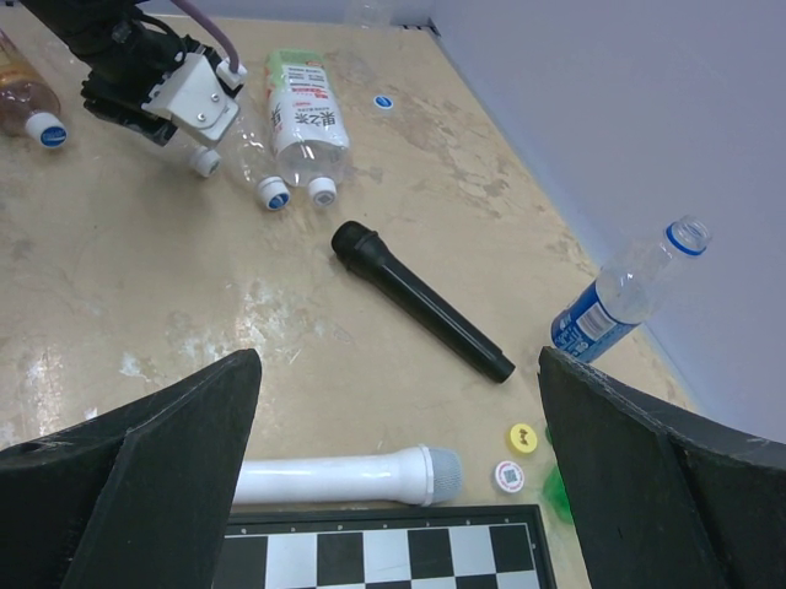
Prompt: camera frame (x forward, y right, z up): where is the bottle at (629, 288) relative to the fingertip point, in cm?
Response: (24.1, 18.5, 2.8)

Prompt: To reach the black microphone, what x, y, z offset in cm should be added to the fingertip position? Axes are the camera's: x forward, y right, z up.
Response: (34.6, -4.3, 7.5)

